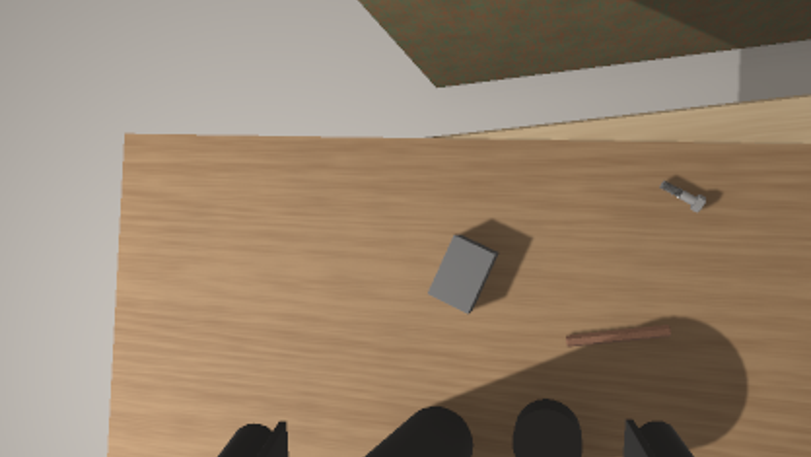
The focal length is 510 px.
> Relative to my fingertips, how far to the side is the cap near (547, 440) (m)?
0.054 meters to the right to line up with the cap near (547, 440).
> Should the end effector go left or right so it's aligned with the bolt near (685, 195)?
For the bolt near (685, 195), it's right.
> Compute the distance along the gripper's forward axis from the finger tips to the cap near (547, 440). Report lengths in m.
0.149 meters ahead.
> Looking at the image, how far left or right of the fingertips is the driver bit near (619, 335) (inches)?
From here, 4.0 inches to the right.
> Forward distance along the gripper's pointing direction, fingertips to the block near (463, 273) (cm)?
About 17.8 centimeters, forward only.
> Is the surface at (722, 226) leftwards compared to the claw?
Nope
